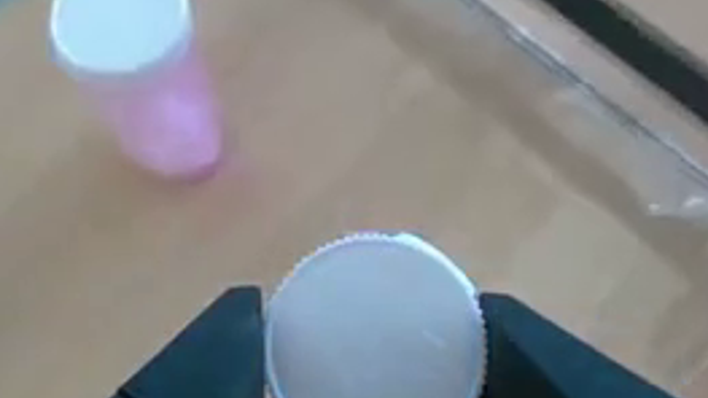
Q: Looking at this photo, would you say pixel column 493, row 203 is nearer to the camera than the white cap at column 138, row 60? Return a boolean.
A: False
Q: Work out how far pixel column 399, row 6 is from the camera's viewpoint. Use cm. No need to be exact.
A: About 23 cm.
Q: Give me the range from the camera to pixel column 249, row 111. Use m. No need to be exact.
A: Its depth is about 0.22 m.
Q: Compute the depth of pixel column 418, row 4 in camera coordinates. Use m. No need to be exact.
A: Around 0.23 m.
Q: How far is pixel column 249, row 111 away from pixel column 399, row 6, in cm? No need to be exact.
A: It's about 5 cm.
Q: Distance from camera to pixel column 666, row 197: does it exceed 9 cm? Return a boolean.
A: True
